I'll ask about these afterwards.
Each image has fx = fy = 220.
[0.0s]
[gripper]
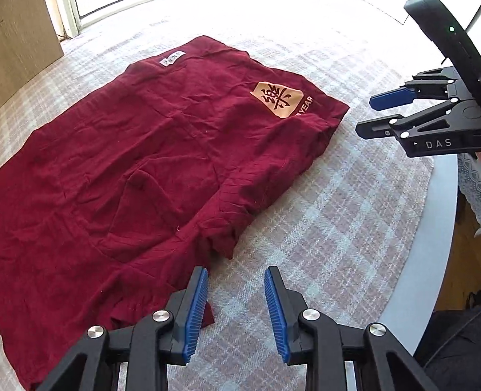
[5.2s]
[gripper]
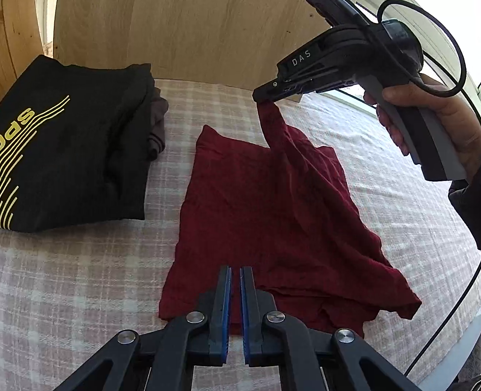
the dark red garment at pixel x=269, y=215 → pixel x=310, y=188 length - 6.6 centimeters
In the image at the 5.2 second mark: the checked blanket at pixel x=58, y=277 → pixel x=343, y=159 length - 45.0 centimeters
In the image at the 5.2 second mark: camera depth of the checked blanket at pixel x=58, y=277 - 14.2 centimeters
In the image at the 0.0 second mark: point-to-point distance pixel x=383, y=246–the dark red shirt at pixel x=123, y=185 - 23.5 centimeters
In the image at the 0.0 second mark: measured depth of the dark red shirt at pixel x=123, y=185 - 16.5 centimeters
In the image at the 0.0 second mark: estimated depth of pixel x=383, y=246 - 17.4 centimeters
